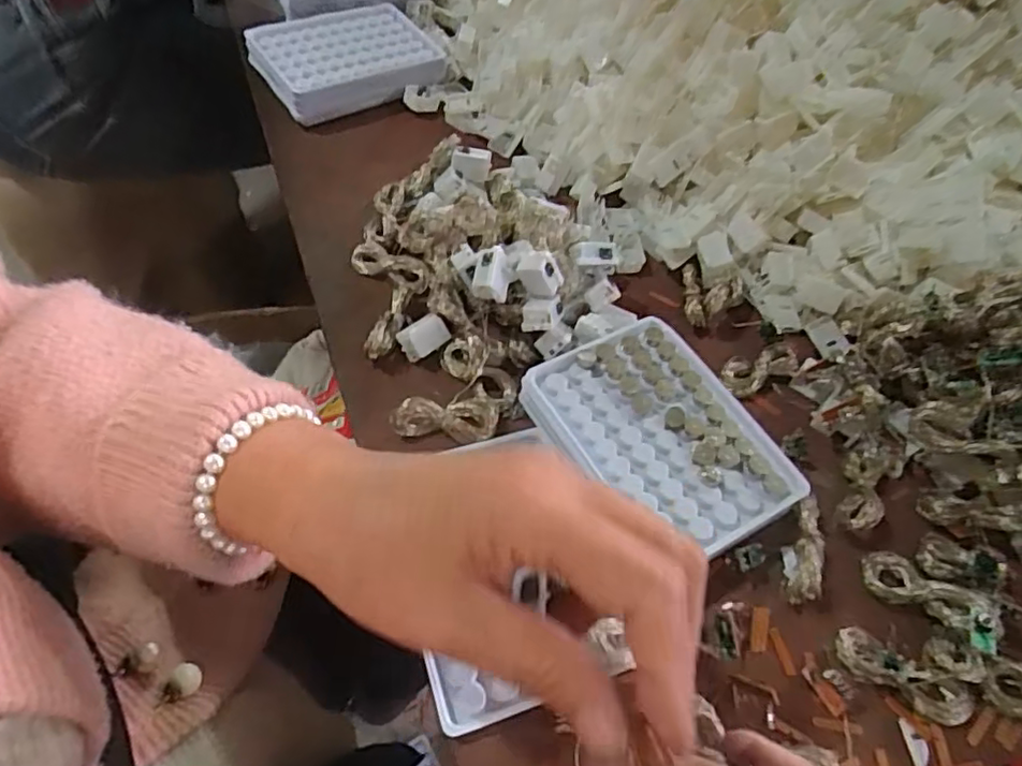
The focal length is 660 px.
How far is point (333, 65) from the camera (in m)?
0.516
